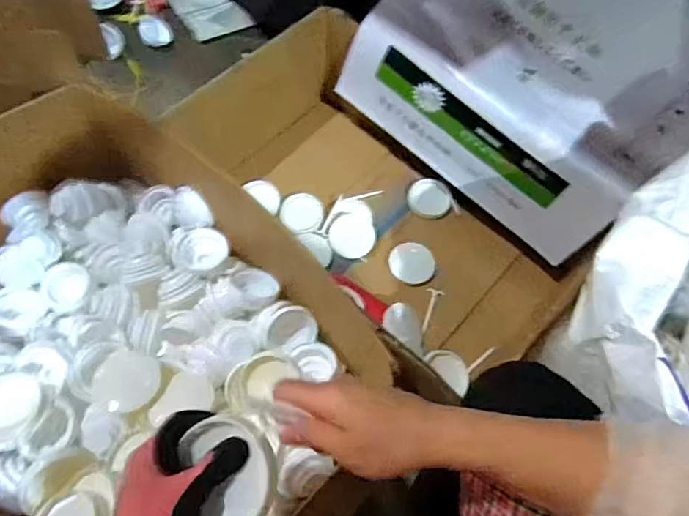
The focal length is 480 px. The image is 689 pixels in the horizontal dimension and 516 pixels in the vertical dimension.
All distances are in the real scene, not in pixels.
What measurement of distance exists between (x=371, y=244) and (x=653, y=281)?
50.5cm

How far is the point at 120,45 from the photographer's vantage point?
1.19m

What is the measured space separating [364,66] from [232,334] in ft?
1.94

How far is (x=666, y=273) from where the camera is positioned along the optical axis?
58.3cm

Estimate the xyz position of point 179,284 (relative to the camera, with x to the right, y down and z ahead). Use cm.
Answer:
(-26.8, 4.3, 76.0)

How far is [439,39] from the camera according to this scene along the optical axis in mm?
909

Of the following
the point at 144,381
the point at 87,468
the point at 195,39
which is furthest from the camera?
the point at 195,39

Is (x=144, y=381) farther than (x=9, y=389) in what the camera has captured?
Yes

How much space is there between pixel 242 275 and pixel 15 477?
0.39 m

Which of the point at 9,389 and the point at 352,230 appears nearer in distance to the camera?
the point at 9,389

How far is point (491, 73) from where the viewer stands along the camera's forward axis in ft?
2.88

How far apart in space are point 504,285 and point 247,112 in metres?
0.61

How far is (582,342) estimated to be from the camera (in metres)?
0.59

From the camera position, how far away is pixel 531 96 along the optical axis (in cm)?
84.5

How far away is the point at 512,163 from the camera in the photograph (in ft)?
2.87

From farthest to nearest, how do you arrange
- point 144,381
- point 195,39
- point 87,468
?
point 195,39, point 144,381, point 87,468

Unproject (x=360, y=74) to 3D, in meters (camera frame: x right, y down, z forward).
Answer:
(0.031, -0.370, 0.972)

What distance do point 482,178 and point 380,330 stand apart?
42.5 centimetres

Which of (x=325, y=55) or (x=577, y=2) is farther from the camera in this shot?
(x=325, y=55)

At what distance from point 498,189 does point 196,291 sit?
0.58 meters

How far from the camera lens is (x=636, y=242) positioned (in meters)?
0.58

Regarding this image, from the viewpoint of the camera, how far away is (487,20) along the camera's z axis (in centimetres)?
89.3

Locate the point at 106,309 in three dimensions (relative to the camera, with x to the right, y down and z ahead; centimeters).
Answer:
(-38.5, 8.3, 74.9)
